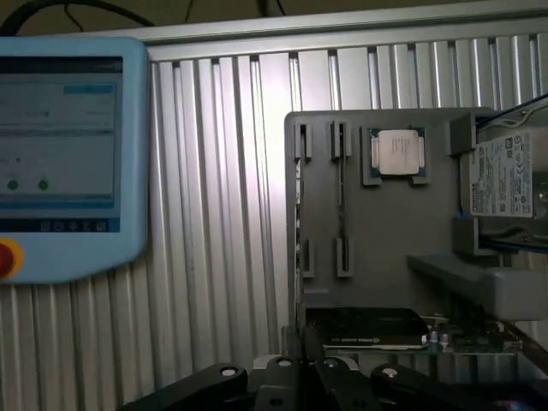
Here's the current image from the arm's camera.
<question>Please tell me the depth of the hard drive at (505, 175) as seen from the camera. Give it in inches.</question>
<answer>About 10.1in.</answer>
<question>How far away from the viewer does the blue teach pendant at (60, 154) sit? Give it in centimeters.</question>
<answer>31.2cm from the camera.</answer>
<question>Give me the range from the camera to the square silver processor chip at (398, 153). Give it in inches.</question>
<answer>Roughly 12.4in from the viewpoint.</answer>
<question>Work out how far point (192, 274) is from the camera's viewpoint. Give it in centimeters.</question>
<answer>Point (192, 274) sits about 34.4cm away.</answer>
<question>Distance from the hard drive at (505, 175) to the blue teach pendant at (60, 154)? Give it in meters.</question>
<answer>0.383m</answer>
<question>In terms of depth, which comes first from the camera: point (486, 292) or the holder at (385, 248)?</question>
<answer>Point (486, 292), I think.</answer>
